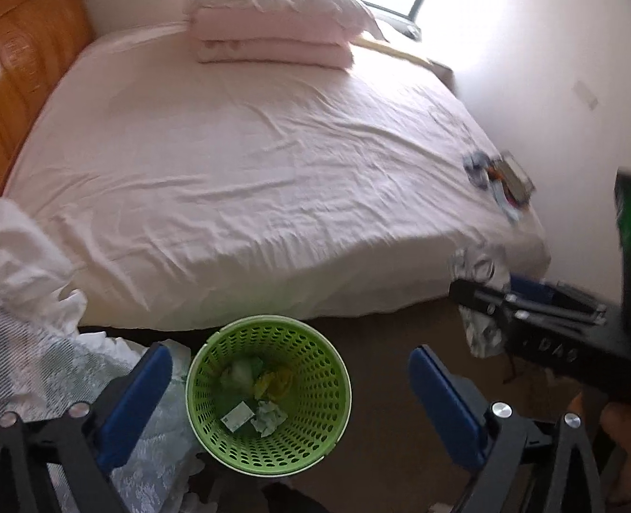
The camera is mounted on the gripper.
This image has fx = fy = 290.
**Question:** am i right that point 271,194 is further from camera than point 172,294
Return a boolean.
**Answer:** True

**Question:** Can you see a green basket? Return a boolean.
**Answer:** True

**Question:** How far is point 324,90 from me, looking through this camera? Roughly is fine.
**Answer:** About 0.93 metres

